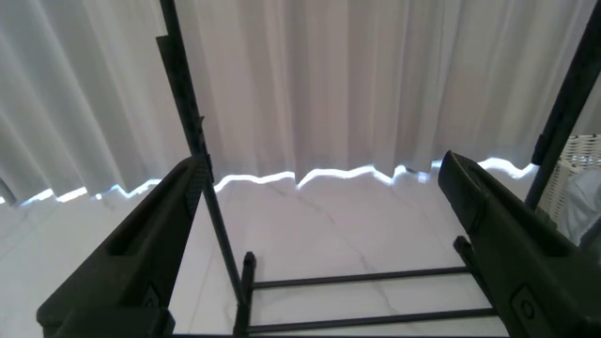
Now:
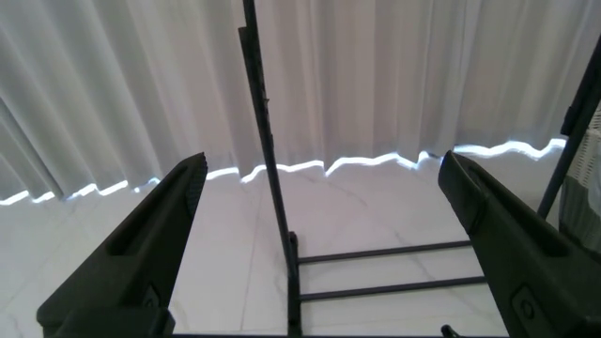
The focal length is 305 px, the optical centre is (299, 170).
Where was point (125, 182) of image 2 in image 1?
[83, 189]
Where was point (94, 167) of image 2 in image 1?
[49, 172]
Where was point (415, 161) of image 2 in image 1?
[391, 175]
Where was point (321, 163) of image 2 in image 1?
[293, 175]
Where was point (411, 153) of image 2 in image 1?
[387, 167]
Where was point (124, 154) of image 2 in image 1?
[82, 159]
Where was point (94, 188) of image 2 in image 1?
[51, 194]
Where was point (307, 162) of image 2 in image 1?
[278, 174]
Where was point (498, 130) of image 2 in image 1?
[478, 146]
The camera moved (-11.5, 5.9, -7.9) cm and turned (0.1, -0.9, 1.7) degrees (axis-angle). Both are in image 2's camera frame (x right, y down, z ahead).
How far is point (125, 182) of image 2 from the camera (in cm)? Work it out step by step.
Same point in image 1: (83, 189)
Lens distortion: small
Corrected for the turn = (83, 189) rotated by (-0.1, 0.9, -1.7) degrees = (91, 196)
Parallax in x = 91 - 125 = -34 px
Pixels from centre = 91 - 299 = -208 px
Depth = (focal length * move right - pixels from centre * move ahead) / parallax = (305 * (-11.5) - (-208) * (-7.9)) / (-34) = (-3507.5 - 1643.2) / (-34) = -5150.7 / (-34) = 151.5 cm
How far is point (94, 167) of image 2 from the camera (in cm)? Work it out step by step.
Same point in image 1: (49, 172)
Lens distortion: small
Corrected for the turn = (49, 172) rotated by (-0.1, 0.9, -1.7) degrees = (57, 180)
Parallax in x = 57 - 94 = -37 px
Pixels from centre = 57 - 299 = -242 px
Depth = (focal length * move right - pixels from centre * move ahead) / parallax = (305 * (-11.5) - (-242) * (-7.9)) / (-37) = (-3507.5 - 1911.8) / (-37) = -5419.3 / (-37) = 146.5 cm
